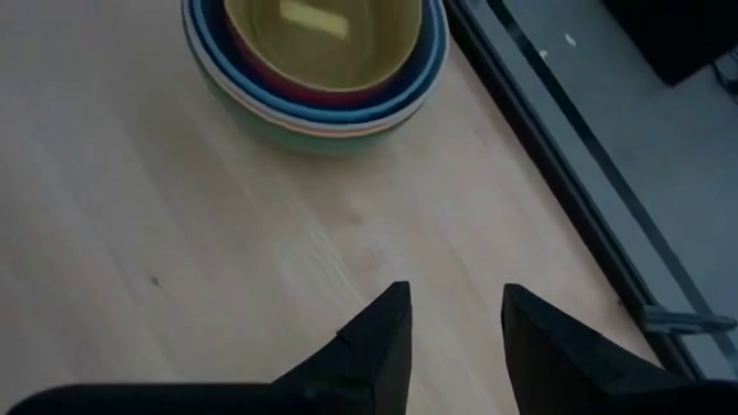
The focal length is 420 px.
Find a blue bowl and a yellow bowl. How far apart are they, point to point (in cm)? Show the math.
Blue bowl: pixel (410, 84), depth: about 28.1 cm
Yellow bowl: pixel (327, 46), depth: about 28.5 cm
Gap across the image: about 6.4 cm
Depth gap = 28.5 - 28.1 = 0.4 cm
Distance = sqrt(gap across the image^2 + depth gap^2) = sqrt(6.4^2 + 0.4^2) = 6.4 cm
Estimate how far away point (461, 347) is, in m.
0.329
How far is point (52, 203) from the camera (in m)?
0.259
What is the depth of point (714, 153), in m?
1.724
